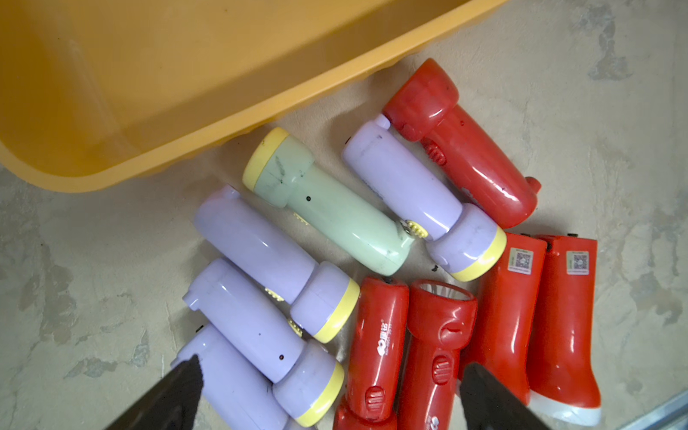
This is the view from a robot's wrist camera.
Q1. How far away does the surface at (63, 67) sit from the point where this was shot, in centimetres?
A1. 20 cm

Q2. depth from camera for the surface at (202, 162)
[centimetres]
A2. 22 cm

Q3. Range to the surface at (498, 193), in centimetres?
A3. 20 cm

